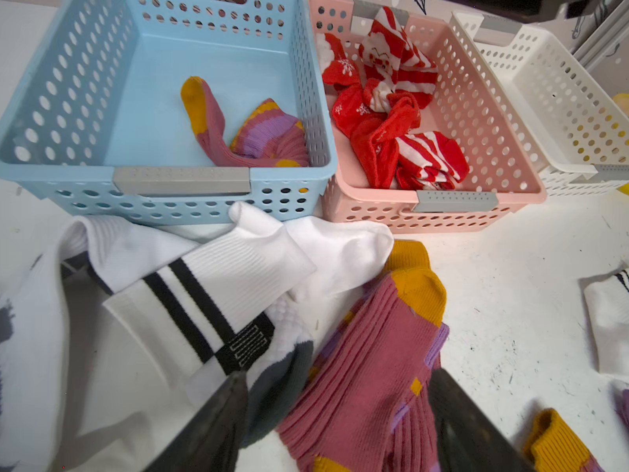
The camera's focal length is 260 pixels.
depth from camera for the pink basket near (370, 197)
0.196 m.

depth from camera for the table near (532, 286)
0.285 m.

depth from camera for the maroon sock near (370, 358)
0.205 m.

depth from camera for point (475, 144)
0.313 m.

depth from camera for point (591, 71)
0.565 m.

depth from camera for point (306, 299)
0.239 m.

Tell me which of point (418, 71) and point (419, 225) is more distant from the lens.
Point (418, 71).

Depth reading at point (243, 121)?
0.317 m.

